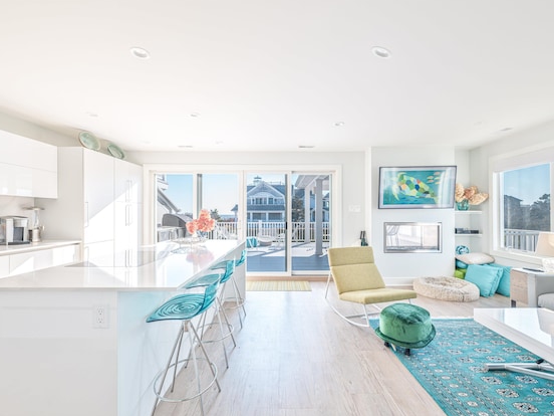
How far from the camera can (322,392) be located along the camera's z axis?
2033 mm

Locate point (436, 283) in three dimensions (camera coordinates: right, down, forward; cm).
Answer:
(252, 120, 439)

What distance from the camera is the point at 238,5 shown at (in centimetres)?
162

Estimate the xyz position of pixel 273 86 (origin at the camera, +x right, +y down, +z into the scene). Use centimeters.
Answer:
(-3, -115, 265)

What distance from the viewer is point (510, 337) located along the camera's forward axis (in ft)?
6.70

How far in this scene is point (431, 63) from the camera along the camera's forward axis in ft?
7.26

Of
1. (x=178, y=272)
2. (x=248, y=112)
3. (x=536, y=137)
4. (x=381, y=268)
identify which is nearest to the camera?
(x=178, y=272)

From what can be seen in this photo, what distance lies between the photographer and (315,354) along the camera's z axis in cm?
259

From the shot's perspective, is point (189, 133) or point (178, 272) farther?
point (189, 133)

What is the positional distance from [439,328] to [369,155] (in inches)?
119

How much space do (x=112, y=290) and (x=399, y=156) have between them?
4.86 metres

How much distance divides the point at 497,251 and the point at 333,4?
499 centimetres

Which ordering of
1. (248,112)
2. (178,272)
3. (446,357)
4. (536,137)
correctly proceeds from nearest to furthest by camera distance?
(178,272), (446,357), (248,112), (536,137)

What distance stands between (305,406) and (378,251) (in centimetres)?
359

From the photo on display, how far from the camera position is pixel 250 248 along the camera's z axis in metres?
5.86

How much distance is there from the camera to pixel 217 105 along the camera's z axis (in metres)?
3.09

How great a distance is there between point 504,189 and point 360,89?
3.77 metres

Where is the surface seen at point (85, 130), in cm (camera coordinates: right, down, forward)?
(-277, -113, 410)

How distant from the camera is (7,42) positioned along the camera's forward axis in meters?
1.98

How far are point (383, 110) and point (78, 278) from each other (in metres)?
3.27

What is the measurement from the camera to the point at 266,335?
3.00 meters

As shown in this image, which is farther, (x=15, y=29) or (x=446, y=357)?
(x=446, y=357)
